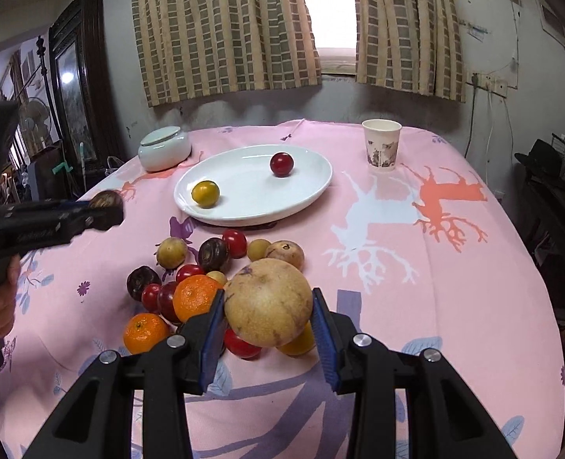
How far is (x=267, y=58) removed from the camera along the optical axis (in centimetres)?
80.1

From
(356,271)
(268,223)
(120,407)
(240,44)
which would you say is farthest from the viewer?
(240,44)

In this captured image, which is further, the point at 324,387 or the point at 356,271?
the point at 356,271

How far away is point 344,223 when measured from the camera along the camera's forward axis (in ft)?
1.000

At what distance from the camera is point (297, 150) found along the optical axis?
1.444 feet

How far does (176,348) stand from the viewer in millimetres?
67

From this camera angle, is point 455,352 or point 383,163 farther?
point 383,163

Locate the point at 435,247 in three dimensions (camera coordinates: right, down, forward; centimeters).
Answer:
(18.1, 2.0, 24.3)

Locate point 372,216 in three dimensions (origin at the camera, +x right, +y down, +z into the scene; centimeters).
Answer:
(12.1, -1.8, 30.6)

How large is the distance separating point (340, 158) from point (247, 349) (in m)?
0.392

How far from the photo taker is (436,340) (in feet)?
0.535

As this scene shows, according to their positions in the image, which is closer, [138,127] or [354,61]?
[354,61]

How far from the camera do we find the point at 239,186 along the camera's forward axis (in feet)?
1.313

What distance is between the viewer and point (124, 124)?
4.094 ft

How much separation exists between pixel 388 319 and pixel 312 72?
991mm

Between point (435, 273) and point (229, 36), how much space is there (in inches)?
42.52

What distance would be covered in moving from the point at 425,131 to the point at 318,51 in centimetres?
63.5

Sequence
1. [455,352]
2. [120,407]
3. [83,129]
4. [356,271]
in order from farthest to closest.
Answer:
[83,129], [356,271], [455,352], [120,407]

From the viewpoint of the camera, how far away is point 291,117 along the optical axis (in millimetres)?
1045

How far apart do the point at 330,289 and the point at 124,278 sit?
0.255 m

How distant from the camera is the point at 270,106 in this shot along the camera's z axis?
1.035 meters

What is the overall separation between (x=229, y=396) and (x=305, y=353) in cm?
7.3

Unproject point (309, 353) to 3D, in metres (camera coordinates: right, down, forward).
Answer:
(0.023, 0.103, 0.181)
